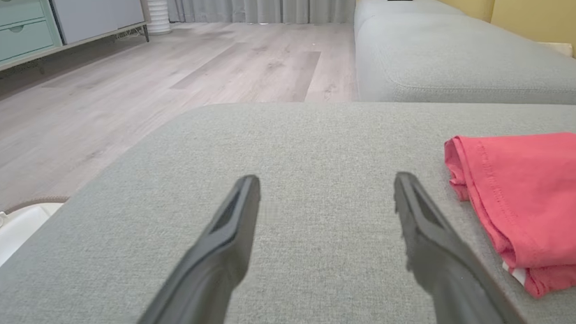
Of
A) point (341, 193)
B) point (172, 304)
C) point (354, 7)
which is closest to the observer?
point (172, 304)

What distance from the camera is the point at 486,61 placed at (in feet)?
2.453

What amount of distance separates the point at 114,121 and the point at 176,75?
0.677 m

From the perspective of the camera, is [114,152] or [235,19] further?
[235,19]

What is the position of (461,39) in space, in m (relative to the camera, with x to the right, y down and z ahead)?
(0.501, -0.357, 0.929)

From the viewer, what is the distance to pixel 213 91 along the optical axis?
1.787 m

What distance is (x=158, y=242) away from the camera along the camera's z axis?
285 mm

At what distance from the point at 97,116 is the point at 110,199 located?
139.0 cm

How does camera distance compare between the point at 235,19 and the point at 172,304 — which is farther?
the point at 235,19

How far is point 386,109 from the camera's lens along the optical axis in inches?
19.00

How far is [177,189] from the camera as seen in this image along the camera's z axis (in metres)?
0.345

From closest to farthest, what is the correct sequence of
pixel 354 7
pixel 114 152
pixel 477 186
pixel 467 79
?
pixel 477 186 → pixel 467 79 → pixel 114 152 → pixel 354 7

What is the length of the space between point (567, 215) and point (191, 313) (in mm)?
258

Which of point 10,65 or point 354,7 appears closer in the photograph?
point 10,65

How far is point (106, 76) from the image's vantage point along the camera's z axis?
2.117 metres

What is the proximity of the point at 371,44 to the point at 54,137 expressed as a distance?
4.075ft

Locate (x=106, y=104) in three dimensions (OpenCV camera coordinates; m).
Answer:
(-0.851, -0.274, 1.680)

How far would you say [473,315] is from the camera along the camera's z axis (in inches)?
2.29

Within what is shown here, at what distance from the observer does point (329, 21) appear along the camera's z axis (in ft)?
12.318

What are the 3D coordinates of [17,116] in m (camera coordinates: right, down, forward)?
(-1.202, -0.205, 1.598)

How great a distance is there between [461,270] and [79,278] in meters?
0.282

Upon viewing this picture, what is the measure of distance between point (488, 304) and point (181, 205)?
295 millimetres

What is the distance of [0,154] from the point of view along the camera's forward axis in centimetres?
128.0
